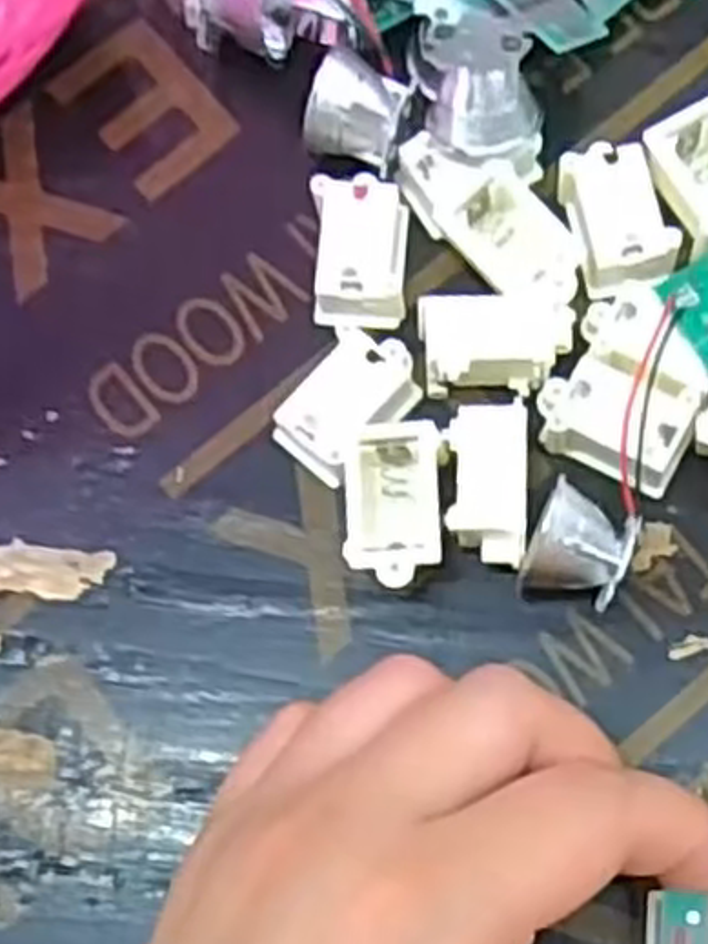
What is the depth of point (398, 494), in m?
0.23
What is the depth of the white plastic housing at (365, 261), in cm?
24.3
